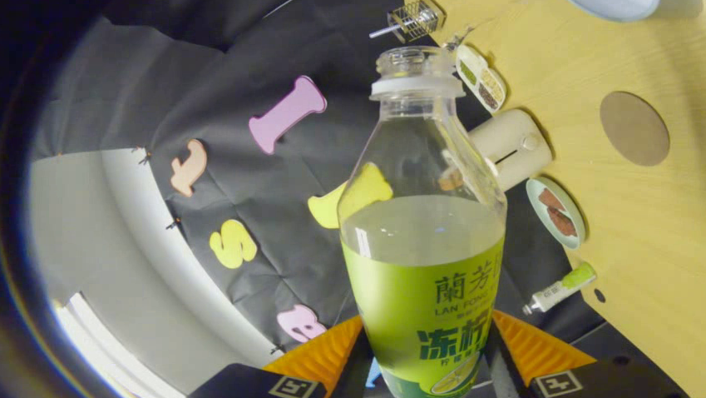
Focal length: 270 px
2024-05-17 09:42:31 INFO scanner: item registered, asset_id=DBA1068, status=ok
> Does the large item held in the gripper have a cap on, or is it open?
It is open, with no cap on its neck.
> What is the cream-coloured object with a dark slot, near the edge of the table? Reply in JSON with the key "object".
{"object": "toaster"}
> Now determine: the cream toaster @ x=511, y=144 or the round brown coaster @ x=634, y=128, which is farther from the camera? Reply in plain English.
That's the cream toaster.
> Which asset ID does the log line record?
The log line records the asset ID DBA1068.
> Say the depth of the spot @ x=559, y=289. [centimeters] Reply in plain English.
Around 55.5cm.
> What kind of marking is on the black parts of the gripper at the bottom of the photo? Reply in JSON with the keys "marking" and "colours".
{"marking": "square printed markers", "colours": ["black", "white"]}
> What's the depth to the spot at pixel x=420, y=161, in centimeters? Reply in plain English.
It's roughly 7.8cm from the lens.
